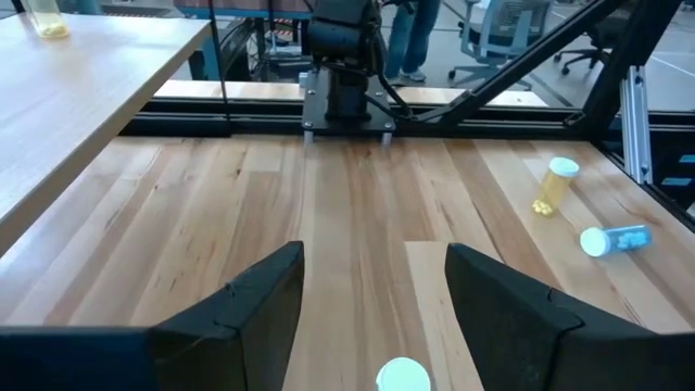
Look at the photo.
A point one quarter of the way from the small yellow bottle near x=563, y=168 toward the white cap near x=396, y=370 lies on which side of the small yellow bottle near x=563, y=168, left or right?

Left

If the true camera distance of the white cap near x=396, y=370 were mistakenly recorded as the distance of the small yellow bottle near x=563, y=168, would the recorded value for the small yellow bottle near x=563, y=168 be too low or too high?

Too low

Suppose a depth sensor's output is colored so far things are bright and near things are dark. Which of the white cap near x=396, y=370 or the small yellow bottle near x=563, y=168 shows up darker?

The white cap

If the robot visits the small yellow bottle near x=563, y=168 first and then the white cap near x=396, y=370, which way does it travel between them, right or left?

Left

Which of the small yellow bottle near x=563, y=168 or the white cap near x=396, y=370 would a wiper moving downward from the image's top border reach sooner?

The small yellow bottle

